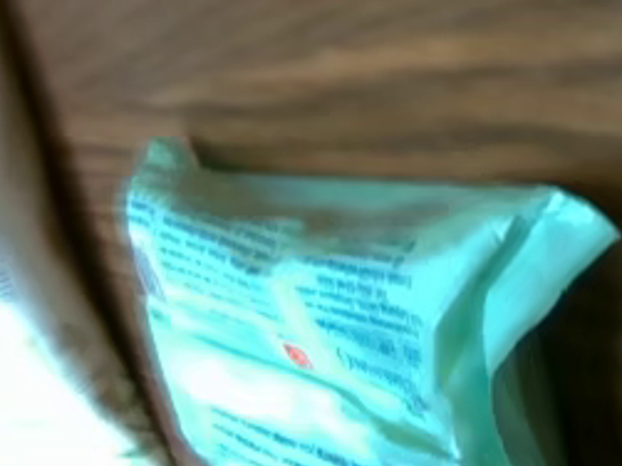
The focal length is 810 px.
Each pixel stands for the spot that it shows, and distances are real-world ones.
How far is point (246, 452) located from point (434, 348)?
6.4 centimetres

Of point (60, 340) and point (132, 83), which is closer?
point (132, 83)

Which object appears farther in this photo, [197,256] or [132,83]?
[132,83]

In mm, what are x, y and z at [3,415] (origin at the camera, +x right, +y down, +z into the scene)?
(-101, 62, 296)

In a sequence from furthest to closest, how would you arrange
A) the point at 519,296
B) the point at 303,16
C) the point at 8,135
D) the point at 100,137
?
the point at 8,135 → the point at 100,137 → the point at 303,16 → the point at 519,296

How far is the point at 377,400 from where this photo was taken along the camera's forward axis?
0.105m

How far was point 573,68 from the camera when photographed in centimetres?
9.0

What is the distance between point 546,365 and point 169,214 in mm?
69

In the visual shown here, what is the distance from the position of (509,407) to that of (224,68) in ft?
0.316

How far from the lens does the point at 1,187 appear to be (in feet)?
0.876

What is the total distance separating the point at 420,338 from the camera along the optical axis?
9.2cm

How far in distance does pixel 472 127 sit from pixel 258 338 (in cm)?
4.6

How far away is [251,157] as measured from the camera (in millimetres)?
166

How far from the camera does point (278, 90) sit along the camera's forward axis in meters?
0.150

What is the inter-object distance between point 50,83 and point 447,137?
0.179 metres

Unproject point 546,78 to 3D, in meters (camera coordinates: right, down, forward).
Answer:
(0.028, -0.019, 0.095)

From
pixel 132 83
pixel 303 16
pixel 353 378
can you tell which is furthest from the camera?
pixel 132 83

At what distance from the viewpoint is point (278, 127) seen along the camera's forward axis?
0.505ft

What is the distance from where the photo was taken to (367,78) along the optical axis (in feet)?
0.413

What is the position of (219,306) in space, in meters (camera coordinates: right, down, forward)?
(-0.014, 0.012, 0.134)

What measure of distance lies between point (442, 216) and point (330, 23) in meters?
0.047

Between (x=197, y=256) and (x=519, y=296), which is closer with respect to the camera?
(x=519, y=296)

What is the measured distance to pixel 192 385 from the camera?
0.502ft
